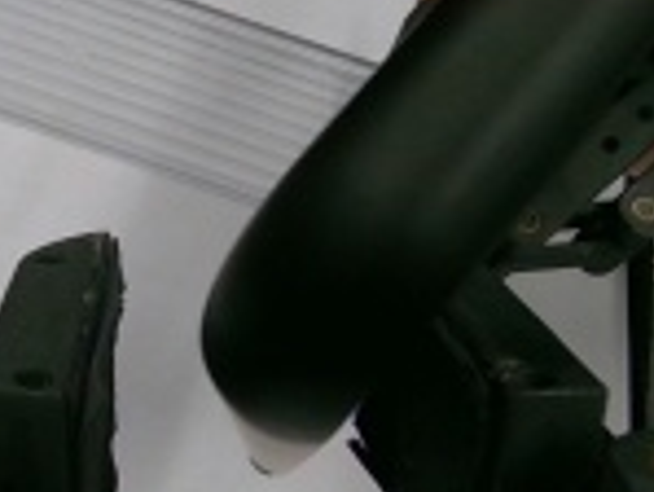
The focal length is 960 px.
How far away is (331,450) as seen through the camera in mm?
295

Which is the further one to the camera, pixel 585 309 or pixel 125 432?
pixel 585 309

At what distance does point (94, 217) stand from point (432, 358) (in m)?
0.250

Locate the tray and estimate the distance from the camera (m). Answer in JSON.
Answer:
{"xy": [2, 6], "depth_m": 0.376}

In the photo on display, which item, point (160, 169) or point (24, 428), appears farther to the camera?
point (160, 169)

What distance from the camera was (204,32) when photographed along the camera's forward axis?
404 millimetres

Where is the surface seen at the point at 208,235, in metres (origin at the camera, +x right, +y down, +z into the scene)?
(-0.043, -0.004, 0.335)

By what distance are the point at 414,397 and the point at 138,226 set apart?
24.6cm

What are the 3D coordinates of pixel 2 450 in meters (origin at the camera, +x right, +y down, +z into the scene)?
(-0.027, 0.017, 0.076)

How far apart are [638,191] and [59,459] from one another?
0.140 metres

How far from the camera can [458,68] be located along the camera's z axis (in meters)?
0.071

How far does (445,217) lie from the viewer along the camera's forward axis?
7.0 centimetres

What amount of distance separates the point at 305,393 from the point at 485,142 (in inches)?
1.02

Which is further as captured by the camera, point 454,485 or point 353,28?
point 353,28

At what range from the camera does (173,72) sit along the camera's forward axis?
38.2 cm

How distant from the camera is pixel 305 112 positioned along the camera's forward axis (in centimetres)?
39.2

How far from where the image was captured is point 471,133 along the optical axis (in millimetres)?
70

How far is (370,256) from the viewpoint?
69 mm
